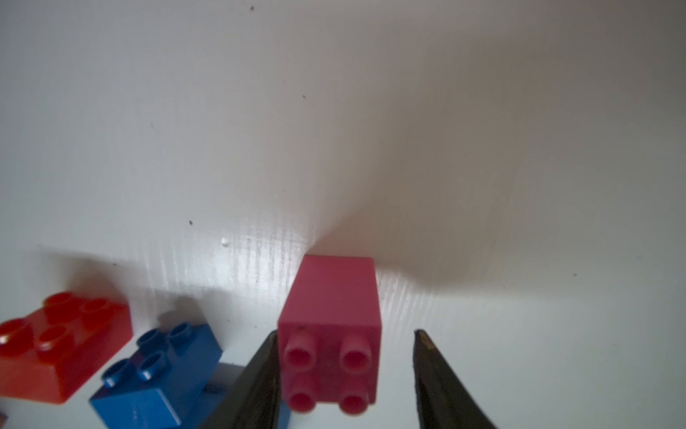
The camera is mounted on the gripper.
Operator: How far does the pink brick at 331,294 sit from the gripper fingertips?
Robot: 2.7 cm
